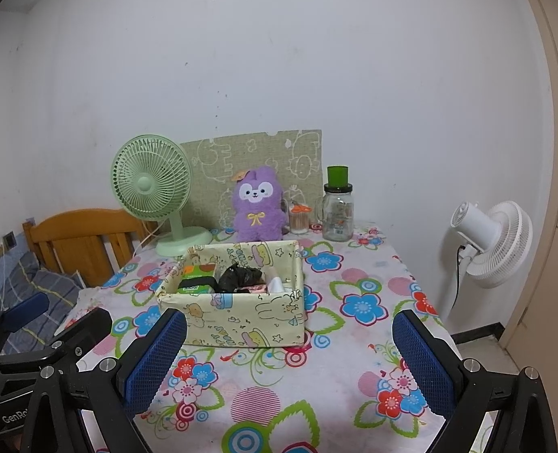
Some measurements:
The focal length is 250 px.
between the spot at (x=484, y=271) and the spot at (x=361, y=317) which is further from camera
A: the spot at (x=361, y=317)
B: the spot at (x=484, y=271)
B
Q: distance between the spot at (x=372, y=318) and the spot at (x=484, y=271)?
A: 189 centimetres
B: 96 centimetres
C: 49 centimetres
C
Estimate how far from the lens the spot at (x=399, y=56) is.
A: 33 centimetres
B: 56 centimetres
C: 95 centimetres
B
does the spot at (x=121, y=341) sit further than 55 centimetres away from the lens
A: Yes
B: No
B
Estimate depth: the spot at (x=321, y=73).
A: 216 centimetres
B: 115 centimetres
C: 61 centimetres
C
